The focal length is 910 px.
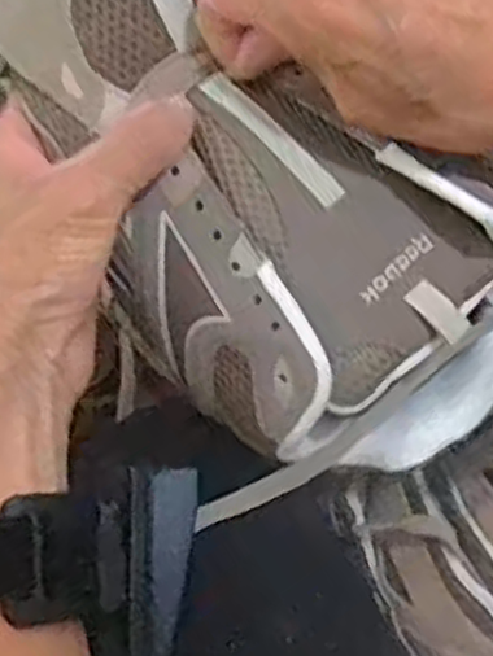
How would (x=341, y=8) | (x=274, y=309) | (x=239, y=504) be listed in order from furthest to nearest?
(x=239, y=504) → (x=274, y=309) → (x=341, y=8)

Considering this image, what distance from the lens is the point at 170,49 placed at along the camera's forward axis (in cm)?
31.0

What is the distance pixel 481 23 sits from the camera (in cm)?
26.5

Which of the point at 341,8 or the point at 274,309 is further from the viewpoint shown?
the point at 274,309

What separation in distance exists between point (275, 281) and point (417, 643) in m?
0.151

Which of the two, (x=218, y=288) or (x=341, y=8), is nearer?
(x=341, y=8)

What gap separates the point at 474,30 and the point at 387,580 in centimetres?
20.7

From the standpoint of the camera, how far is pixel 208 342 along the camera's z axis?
31.6cm

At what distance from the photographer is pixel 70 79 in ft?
1.004

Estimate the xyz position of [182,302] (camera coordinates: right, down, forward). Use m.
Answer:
(-0.022, -0.009, 0.313)

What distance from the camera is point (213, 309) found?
0.307 metres

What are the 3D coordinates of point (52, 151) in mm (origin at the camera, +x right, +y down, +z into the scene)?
(-65, -60, 309)

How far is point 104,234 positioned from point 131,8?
81 mm

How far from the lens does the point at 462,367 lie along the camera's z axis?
353 mm

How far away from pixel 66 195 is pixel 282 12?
0.277 ft

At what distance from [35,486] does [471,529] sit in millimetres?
159

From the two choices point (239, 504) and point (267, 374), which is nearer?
point (267, 374)

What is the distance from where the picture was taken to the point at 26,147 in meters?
0.304

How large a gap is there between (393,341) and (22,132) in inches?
5.60

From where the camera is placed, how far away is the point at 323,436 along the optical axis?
0.342 metres

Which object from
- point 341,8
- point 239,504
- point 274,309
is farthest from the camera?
point 239,504

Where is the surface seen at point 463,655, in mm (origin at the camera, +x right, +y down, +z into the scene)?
(78, 117, 330)

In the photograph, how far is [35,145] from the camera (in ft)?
1.002
